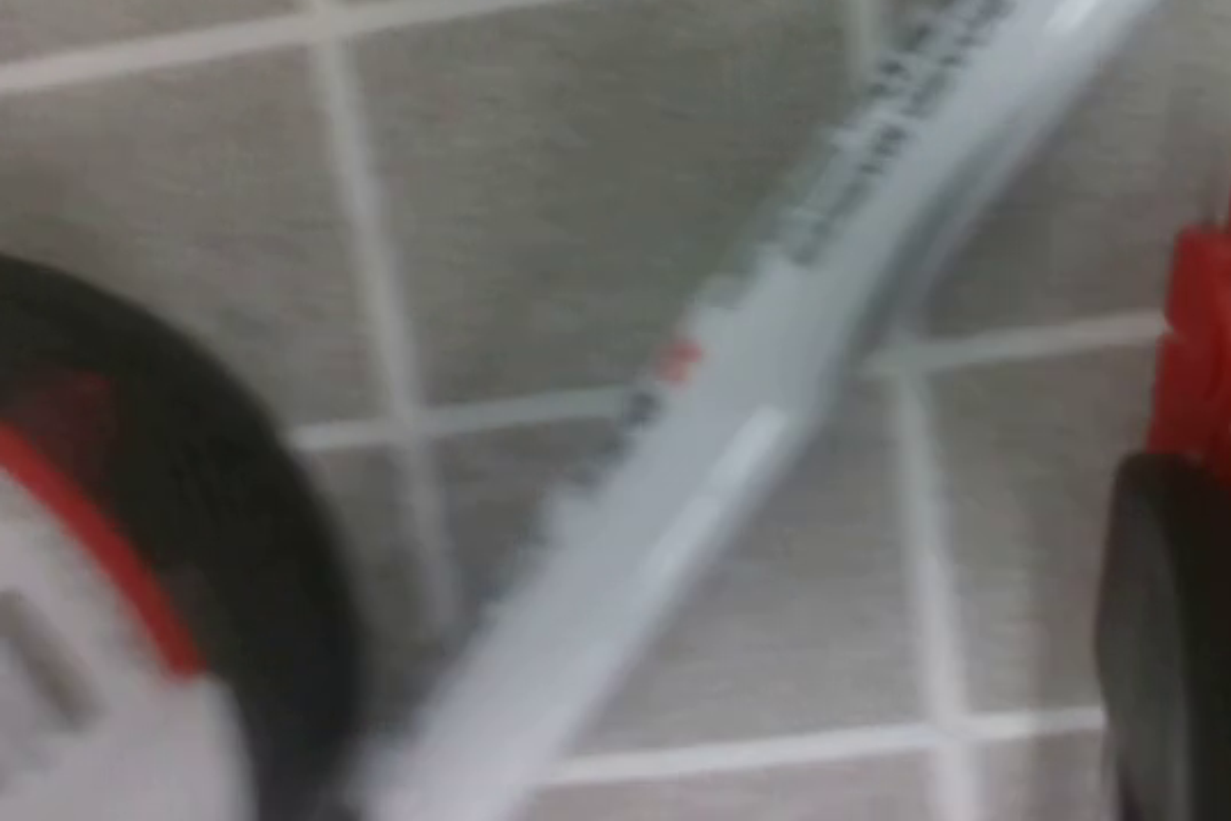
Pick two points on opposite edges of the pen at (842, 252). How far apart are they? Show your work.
Actual size ~ 1.4 cm
Endpoints: (776, 202), (904, 299)
Size in pixels = sqrt((904 - 776)**2 + (299 - 202)**2) = 161 px
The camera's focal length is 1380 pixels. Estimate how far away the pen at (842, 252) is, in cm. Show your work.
Depth = focal length * actual size / size in pixels = 1380 * 1.4 / 161 = 12.0 cm
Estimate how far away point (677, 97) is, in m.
0.131
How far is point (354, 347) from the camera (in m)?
0.140
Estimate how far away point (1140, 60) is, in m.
0.127
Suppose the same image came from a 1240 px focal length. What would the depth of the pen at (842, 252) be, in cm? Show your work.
Depth = focal length * actual size / size in pixels = 1240 * 1.4 / 161 = 10.8 cm
